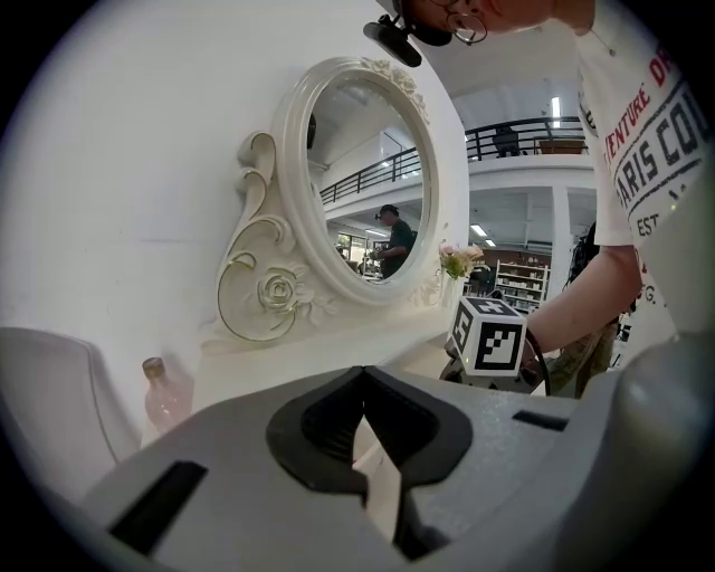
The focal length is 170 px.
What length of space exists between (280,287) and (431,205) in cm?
54.8

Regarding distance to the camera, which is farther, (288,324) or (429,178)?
(429,178)

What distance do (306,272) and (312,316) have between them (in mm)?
81

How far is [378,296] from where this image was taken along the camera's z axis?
1.253 feet

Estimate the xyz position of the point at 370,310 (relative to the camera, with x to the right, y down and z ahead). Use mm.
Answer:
(29, 59, 389)

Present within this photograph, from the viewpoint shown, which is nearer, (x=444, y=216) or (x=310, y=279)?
(x=310, y=279)

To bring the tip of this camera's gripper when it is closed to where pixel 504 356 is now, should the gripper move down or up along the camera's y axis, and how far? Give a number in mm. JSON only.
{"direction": "down", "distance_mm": 23}

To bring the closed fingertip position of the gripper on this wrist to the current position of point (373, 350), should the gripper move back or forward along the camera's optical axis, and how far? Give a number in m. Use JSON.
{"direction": "forward", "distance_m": 0.174}

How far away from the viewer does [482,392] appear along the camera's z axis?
0.062 m

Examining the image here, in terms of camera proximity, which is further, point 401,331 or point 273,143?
point 401,331

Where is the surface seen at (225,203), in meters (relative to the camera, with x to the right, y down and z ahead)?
(-0.202, -0.123, 0.203)

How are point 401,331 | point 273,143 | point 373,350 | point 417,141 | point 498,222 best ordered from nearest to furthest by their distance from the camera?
point 273,143 → point 373,350 → point 401,331 → point 417,141 → point 498,222

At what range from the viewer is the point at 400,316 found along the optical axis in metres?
0.476

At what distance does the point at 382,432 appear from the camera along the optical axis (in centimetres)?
8.3

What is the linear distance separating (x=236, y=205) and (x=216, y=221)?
0.040m

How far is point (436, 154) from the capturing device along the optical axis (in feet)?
1.541

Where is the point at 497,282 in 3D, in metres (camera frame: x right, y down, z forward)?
(5.208, -0.104, 5.261)

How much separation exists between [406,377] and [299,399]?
59 mm

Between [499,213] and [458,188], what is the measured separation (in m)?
3.797

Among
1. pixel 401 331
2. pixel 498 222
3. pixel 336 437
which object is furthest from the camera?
pixel 498 222

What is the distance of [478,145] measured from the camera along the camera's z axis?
7.048 ft

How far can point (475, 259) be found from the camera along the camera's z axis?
1.915 feet

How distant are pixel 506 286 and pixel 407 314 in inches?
274.51

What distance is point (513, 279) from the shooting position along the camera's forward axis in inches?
193.70

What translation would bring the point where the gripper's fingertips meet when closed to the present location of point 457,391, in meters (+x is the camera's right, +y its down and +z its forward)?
(0.040, -0.001, -0.043)

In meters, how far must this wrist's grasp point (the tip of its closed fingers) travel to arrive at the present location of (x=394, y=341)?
0.232

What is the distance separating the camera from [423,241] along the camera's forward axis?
0.527m
